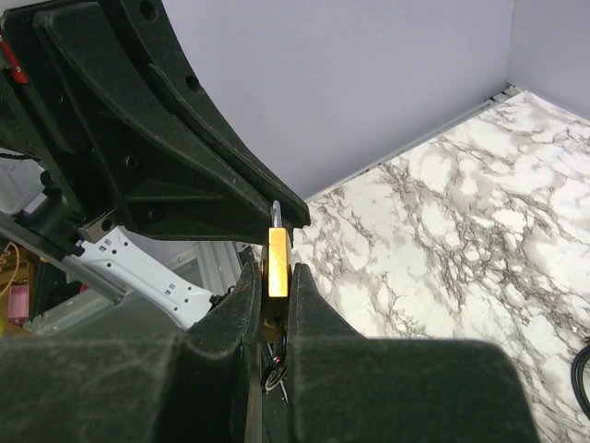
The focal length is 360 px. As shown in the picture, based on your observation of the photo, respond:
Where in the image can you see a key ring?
(274, 369)

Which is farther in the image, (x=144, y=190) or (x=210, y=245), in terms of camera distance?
(x=210, y=245)

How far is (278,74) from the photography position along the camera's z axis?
646 mm

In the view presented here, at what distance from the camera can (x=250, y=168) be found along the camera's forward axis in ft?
0.53

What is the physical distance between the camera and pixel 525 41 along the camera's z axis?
2.451 feet

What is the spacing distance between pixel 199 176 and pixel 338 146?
0.68m

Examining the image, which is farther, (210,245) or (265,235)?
(210,245)

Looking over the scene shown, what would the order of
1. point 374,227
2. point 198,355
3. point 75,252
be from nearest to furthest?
point 198,355
point 75,252
point 374,227

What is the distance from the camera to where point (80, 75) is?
126mm

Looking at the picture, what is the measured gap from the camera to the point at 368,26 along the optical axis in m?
0.65

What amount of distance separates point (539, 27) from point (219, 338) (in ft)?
2.93

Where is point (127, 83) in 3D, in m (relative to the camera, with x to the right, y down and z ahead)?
(-0.065, -0.053, 0.137)

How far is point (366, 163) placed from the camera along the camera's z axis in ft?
2.82

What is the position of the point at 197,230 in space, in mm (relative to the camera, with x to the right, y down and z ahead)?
(-49, 3, 178)

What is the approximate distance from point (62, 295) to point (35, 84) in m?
2.08

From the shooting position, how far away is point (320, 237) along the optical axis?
74.4 cm

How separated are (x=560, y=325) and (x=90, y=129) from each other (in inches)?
24.04

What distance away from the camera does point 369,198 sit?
2.500 feet
